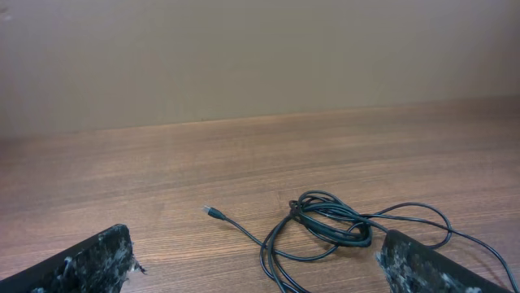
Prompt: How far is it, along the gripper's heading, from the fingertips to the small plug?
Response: Around 7.6 inches.

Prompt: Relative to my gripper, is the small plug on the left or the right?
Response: Left.

